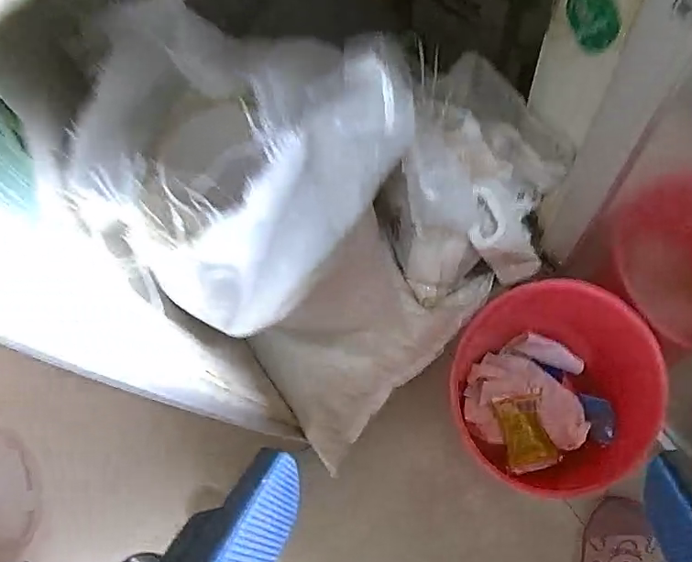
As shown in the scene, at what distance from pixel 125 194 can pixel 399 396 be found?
0.552m

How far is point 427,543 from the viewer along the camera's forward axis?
68.2 cm

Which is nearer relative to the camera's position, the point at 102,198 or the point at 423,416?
the point at 102,198

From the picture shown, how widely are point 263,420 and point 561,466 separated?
0.346m

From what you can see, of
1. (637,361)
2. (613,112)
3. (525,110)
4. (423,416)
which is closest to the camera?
(613,112)

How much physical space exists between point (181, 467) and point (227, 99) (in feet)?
1.990

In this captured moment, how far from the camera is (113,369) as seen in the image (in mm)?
242

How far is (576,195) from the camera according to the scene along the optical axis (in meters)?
0.456

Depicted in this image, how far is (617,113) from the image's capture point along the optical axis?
0.339 m

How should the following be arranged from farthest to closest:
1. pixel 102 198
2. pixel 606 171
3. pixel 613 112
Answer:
pixel 606 171 > pixel 613 112 > pixel 102 198

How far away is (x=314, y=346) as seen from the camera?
0.614m

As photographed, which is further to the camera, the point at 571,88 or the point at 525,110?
the point at 525,110

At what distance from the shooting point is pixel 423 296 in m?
0.633

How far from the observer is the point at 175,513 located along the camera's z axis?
0.734 meters

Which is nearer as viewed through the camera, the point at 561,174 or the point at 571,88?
the point at 571,88

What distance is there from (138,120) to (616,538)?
27.49 inches

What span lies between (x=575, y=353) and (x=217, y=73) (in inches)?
20.96

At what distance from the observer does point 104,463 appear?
2.533ft

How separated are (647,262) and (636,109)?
170 mm

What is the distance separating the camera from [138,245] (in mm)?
268

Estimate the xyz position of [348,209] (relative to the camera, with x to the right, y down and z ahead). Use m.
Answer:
(0.001, -0.043, 0.334)

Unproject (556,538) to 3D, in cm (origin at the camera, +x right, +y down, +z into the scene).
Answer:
(27.2, 34.9, 65.7)

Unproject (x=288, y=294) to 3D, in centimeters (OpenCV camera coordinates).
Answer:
(-3.9, 0.9, 37.3)
